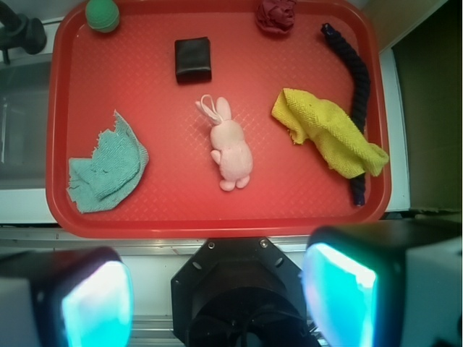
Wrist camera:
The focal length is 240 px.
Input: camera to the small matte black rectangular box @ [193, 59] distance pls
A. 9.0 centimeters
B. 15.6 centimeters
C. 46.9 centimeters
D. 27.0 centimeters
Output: D. 27.0 centimeters
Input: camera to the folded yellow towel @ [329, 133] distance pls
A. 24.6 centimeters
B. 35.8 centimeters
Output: A. 24.6 centimeters
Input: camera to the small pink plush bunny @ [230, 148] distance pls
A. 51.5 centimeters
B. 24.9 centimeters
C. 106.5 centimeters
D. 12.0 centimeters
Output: B. 24.9 centimeters
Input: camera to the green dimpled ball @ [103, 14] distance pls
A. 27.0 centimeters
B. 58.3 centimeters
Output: A. 27.0 centimeters
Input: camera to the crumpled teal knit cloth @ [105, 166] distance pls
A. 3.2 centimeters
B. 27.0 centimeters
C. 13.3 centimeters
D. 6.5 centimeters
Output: B. 27.0 centimeters
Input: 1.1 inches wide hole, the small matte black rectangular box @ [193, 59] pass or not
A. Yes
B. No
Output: B. No
